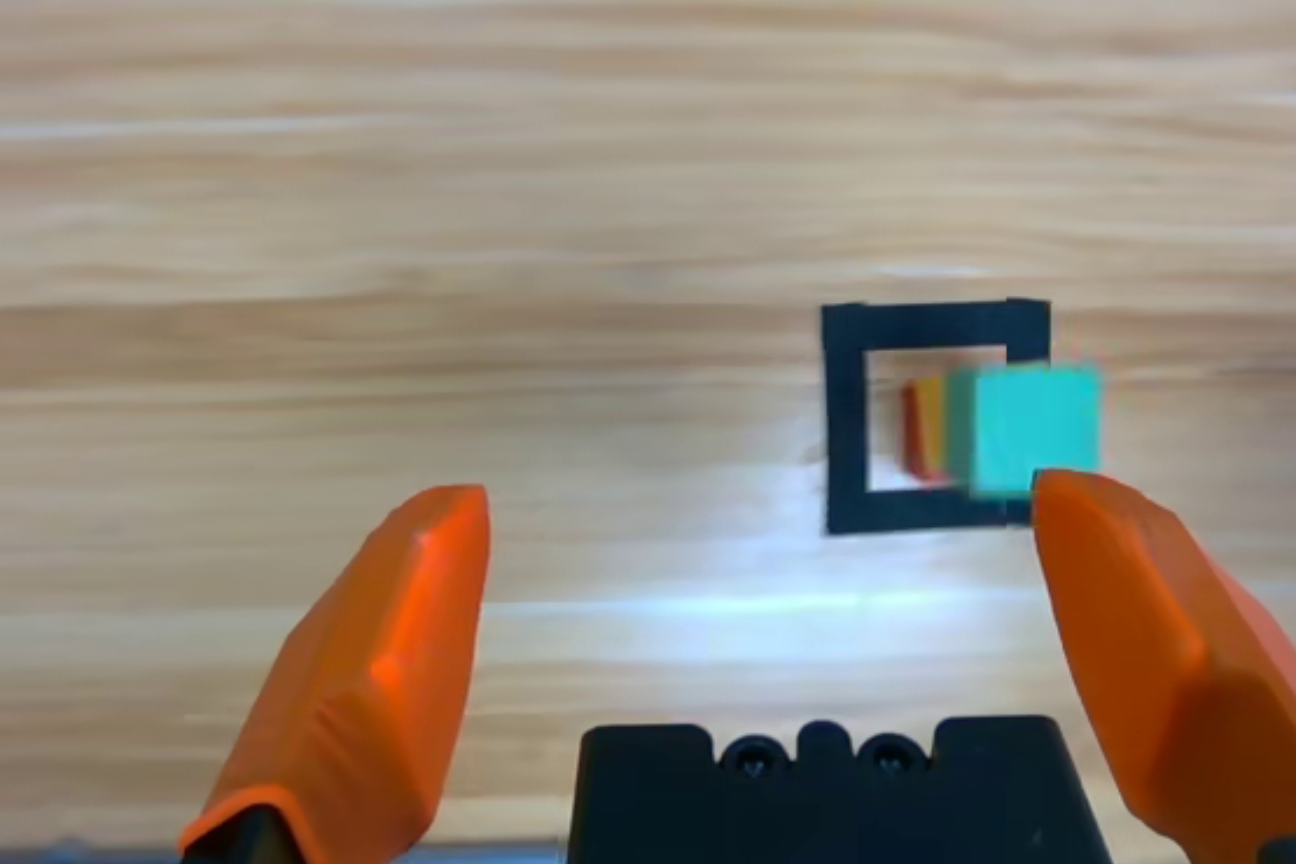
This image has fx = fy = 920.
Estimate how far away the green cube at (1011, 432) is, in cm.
31.5
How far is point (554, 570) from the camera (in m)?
0.415
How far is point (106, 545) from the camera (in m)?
0.413
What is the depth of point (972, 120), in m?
0.399
